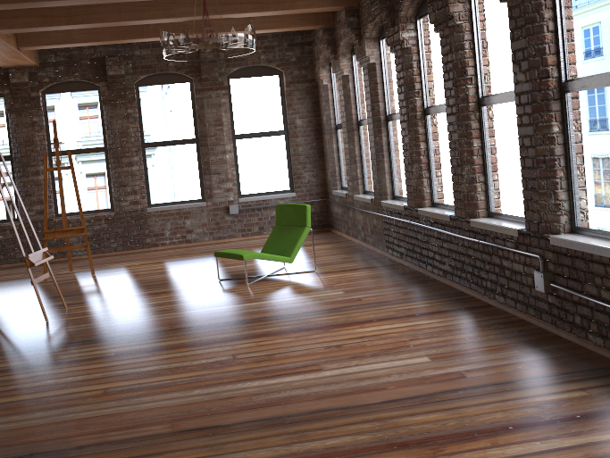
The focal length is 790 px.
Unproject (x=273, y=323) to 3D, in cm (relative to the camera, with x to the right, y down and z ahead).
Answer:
(-26, 79, 672)

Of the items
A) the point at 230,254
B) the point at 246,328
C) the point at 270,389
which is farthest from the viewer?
the point at 230,254

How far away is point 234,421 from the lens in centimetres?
441

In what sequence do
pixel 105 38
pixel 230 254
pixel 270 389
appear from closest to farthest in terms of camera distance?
pixel 270 389 < pixel 230 254 < pixel 105 38

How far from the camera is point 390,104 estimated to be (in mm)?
9621

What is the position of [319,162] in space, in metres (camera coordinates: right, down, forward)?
(0.24, -1.12, 13.19)

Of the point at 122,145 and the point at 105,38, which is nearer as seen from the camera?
the point at 105,38

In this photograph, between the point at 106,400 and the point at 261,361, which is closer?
the point at 106,400

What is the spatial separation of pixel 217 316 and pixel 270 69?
678 centimetres

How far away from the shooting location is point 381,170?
9.85 meters

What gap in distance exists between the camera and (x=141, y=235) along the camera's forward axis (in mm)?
12792

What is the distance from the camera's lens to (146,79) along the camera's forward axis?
41.7 ft

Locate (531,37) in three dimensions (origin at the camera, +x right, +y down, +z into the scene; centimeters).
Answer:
(158, -133, 545)

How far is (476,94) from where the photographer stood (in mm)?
6858

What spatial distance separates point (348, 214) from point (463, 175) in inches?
190

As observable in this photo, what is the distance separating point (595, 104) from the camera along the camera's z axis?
5.04m

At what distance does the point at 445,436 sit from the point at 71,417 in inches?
88.0

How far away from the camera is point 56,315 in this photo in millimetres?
8004

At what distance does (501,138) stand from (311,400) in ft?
9.86

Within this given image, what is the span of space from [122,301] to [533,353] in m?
4.75

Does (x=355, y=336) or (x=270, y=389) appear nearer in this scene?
(x=270, y=389)

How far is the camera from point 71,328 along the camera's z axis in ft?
24.0

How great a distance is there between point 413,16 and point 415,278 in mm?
2733
